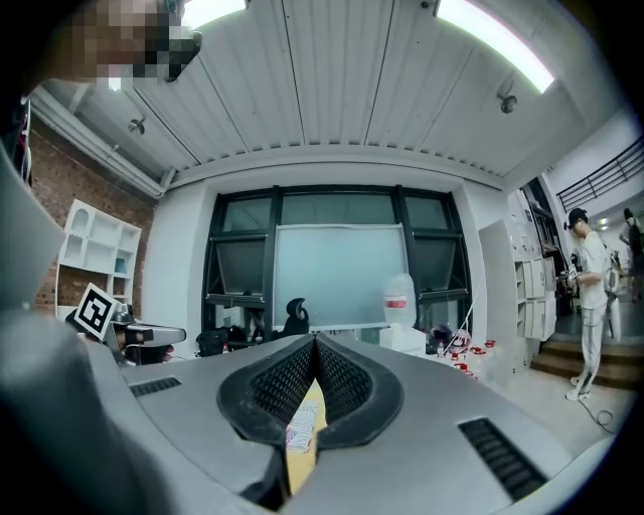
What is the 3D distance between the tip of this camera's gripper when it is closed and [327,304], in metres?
1.611

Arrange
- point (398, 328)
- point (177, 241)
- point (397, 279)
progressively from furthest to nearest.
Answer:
point (177, 241) > point (397, 279) > point (398, 328)

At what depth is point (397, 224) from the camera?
1.800m

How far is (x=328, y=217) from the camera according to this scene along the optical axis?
1926 millimetres

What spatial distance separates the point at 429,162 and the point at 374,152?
0.764m

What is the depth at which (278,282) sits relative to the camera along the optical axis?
5.610ft

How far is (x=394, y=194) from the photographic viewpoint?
6.188 ft

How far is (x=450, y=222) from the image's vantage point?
182.4 cm

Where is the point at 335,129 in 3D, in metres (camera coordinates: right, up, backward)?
(0.172, 1.397, -1.342)

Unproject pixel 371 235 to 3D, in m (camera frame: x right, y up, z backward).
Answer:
(0.635, 0.282, -1.786)

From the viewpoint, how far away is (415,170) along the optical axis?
1572 millimetres

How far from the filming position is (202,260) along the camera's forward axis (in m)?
1.661

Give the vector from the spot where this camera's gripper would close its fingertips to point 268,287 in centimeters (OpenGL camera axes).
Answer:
(-56.0, -25.8, -151.6)

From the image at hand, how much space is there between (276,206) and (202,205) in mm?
974

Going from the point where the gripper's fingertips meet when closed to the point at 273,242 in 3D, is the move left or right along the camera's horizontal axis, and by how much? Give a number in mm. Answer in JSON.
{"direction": "left", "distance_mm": 528}

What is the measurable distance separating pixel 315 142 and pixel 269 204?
0.997 metres

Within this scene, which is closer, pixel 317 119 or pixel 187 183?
pixel 317 119

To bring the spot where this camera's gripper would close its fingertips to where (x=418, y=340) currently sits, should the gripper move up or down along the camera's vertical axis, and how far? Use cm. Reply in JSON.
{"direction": "down", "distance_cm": 57.7}

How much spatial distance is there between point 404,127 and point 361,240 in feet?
4.579

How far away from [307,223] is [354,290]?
1004 millimetres

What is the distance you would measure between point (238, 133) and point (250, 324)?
89.28 inches

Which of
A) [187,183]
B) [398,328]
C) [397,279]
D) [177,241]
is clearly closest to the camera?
[398,328]

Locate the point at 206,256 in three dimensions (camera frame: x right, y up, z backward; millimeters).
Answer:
(-1456, 27, -1709)

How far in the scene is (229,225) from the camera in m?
1.966

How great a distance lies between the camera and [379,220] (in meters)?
1.908

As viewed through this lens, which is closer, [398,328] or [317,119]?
[398,328]
